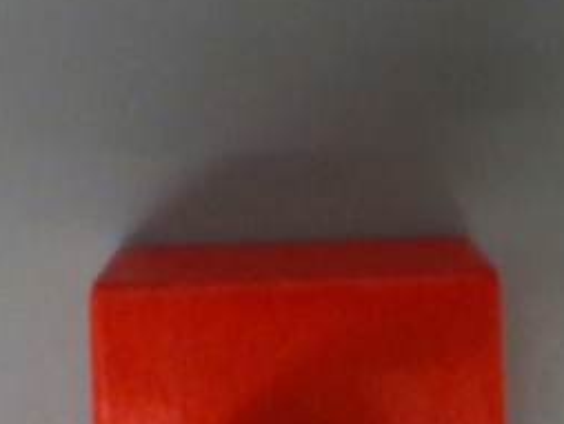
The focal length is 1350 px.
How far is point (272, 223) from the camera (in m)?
0.166
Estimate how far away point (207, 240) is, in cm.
16.6
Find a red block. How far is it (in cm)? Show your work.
Pixel: (272, 347)
Edges: (93, 405), (501, 394)
Span in pixels = √((501 − 93)² + (405 − 394)²) = 408 px
Physical span ≈ 4.4 cm
Depth = focal length × physical span / span in pixels = 1350 × 4.4 / 408 = 14.6 cm
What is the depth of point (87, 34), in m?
0.164
